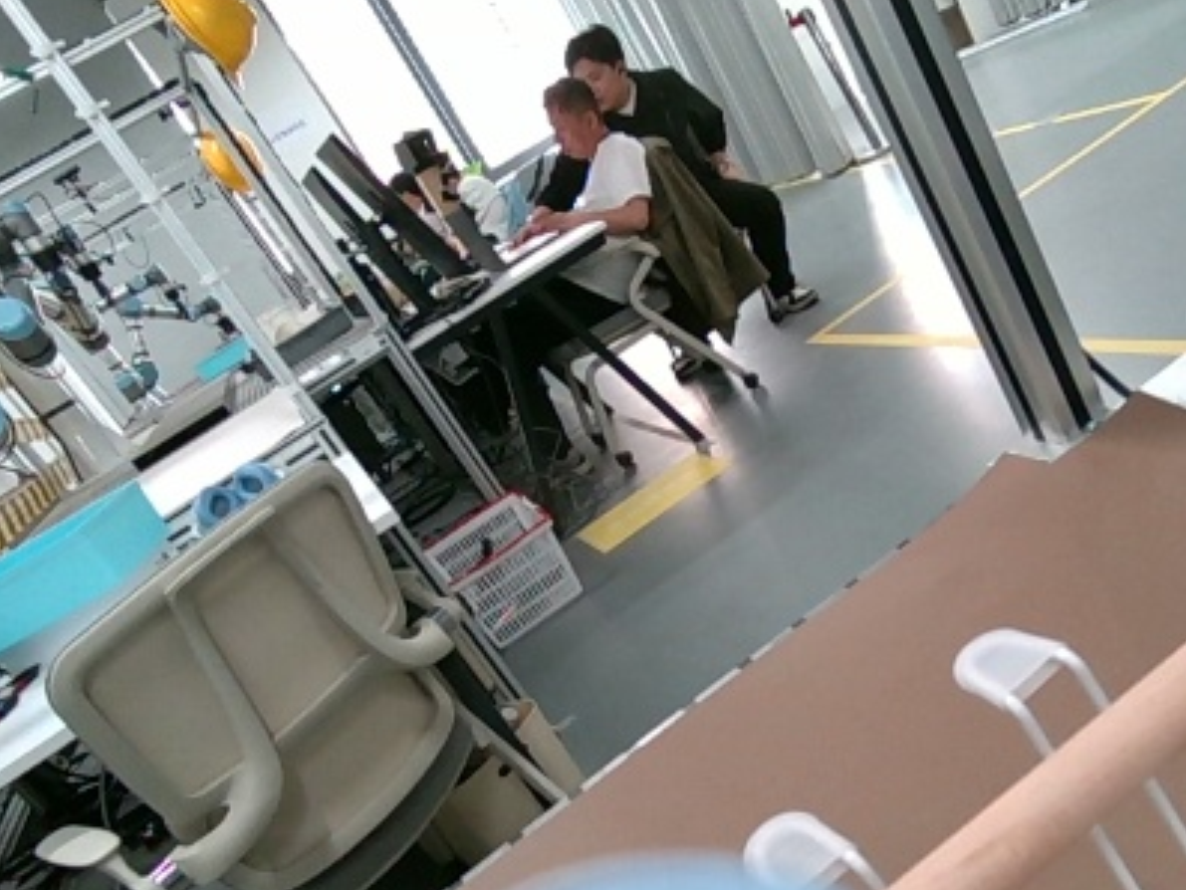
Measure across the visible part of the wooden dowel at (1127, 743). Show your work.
Actual span ≈ 1.3 cm
Edges: (1102, 713), (1152, 772)
Span in the image = sqrt((1152 - 1102)^2 + (772 - 713)^2) = 77 px
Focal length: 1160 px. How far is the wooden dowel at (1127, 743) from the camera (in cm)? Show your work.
Distance from the camera = focal length * actual span / span in the image = 1160 * 1.3 / 77 = 19.6 cm
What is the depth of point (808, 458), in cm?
306.4
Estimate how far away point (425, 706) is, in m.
1.587
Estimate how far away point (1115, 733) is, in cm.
19.3
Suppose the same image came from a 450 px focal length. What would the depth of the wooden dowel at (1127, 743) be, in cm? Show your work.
Distance from the camera = focal length * actual span / span in the image = 450 * 1.3 / 77 = 7.6 cm
